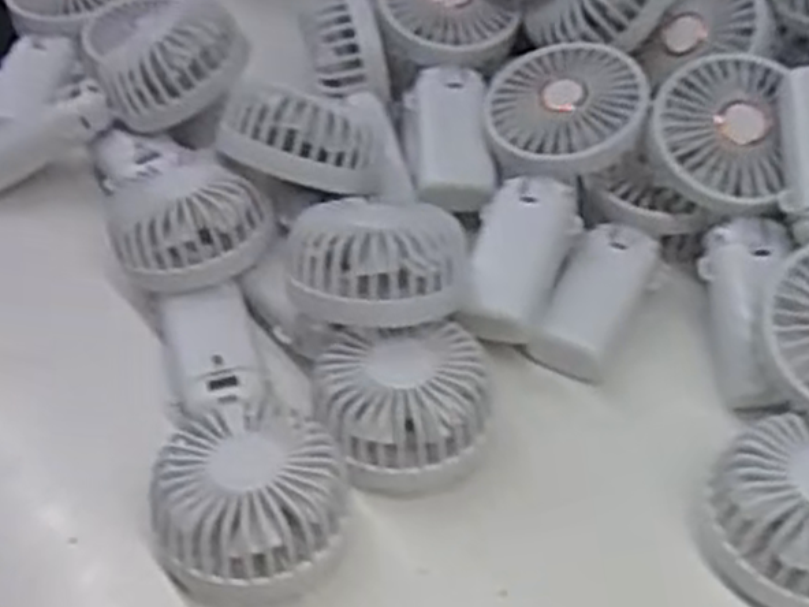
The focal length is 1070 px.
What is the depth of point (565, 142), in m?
0.56
